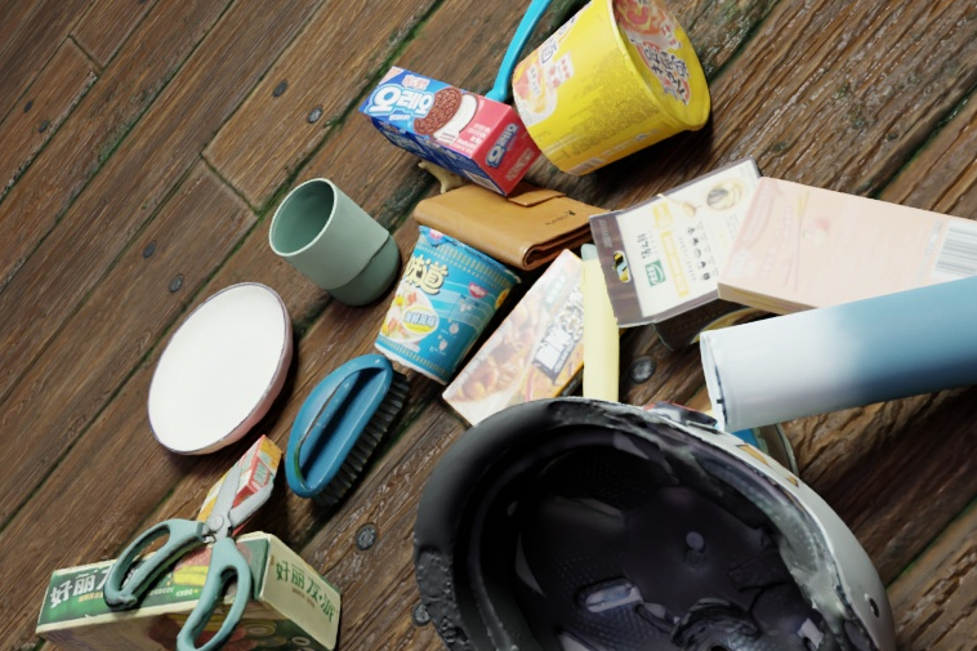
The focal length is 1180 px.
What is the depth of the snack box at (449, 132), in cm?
105.3
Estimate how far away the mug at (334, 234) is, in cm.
112.0
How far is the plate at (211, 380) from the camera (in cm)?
119.7
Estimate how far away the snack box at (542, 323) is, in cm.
92.9
